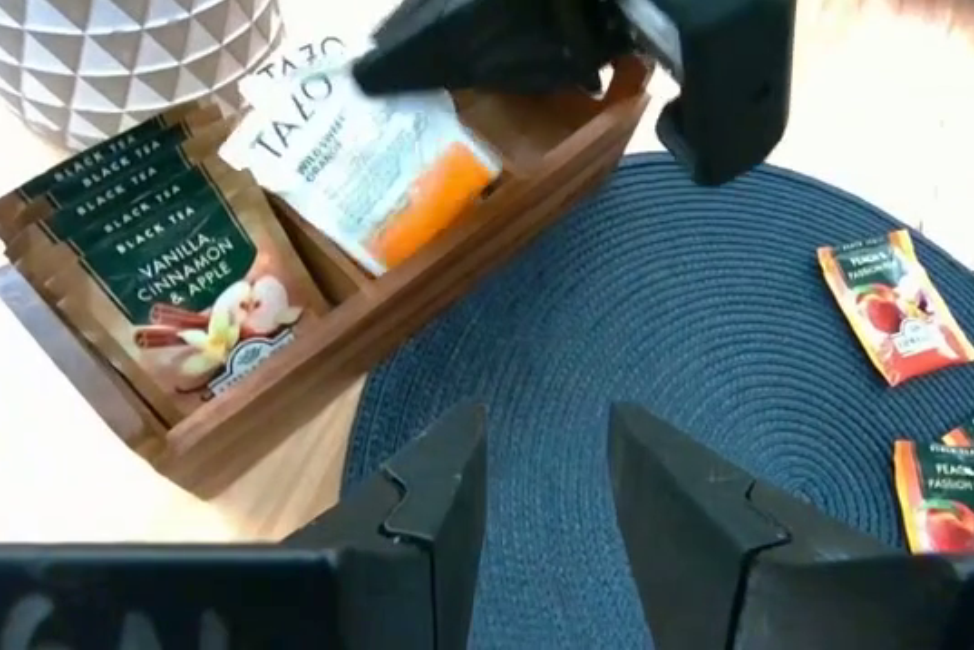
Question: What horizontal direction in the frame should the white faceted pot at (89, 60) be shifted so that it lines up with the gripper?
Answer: right

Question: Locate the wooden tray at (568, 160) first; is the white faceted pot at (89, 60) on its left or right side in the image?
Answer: left

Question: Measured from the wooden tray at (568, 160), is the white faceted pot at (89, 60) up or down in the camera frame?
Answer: up

